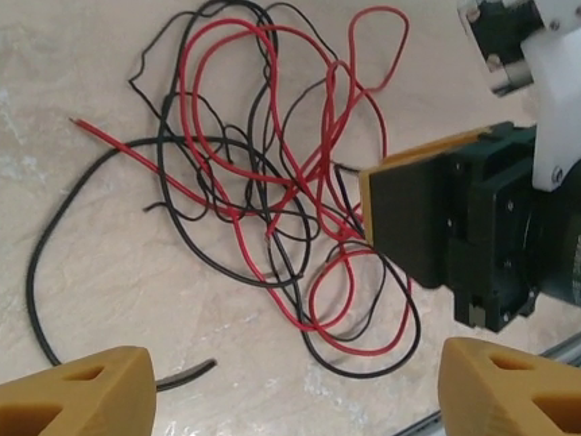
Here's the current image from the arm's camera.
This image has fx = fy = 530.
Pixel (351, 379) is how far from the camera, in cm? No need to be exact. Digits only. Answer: 35
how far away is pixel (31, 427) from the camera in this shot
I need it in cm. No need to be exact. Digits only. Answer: 7
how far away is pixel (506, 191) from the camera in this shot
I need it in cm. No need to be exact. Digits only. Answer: 18
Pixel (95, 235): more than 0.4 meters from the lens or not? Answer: No
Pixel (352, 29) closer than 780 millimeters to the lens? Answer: Yes
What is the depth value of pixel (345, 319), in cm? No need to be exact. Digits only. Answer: 35
